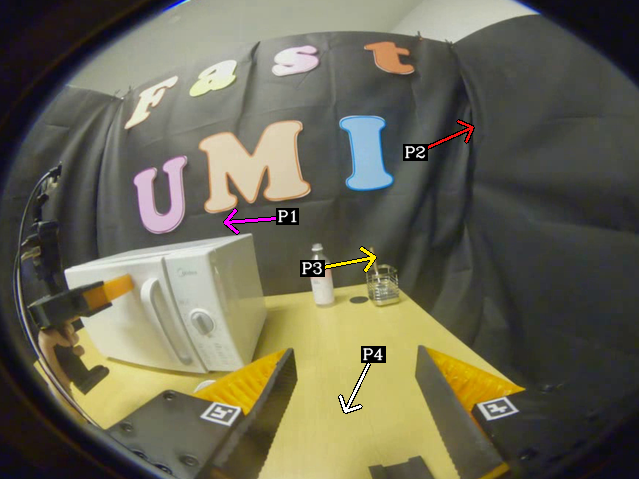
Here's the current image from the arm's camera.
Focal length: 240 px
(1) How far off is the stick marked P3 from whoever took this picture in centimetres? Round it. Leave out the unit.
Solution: 71
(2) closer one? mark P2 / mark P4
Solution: mark P4
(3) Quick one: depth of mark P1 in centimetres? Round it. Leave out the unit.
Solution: 75
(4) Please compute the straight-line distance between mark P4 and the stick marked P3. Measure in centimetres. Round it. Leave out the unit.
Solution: 54
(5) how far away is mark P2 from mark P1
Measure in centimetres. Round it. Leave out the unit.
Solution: 98
